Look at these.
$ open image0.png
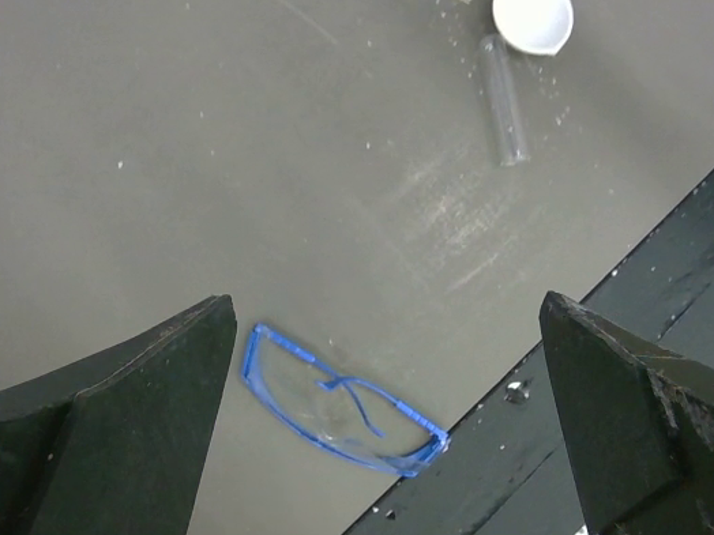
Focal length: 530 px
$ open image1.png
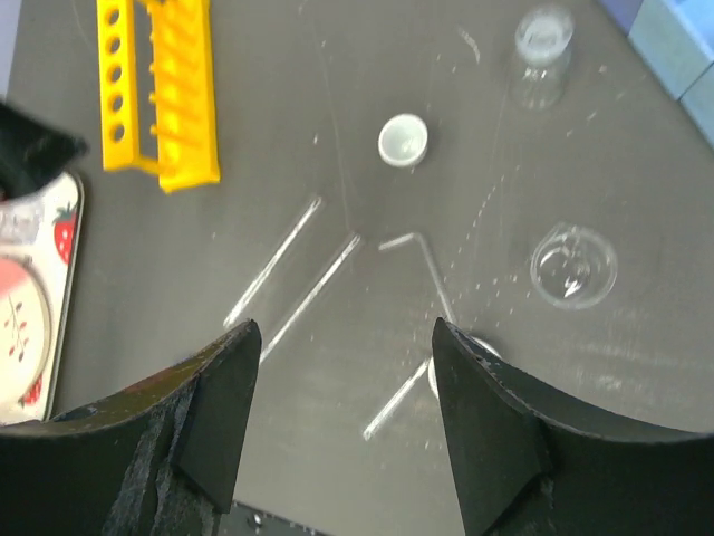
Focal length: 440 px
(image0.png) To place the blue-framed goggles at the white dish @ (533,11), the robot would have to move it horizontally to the right in the image.
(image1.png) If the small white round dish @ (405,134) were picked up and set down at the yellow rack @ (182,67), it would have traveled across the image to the left.
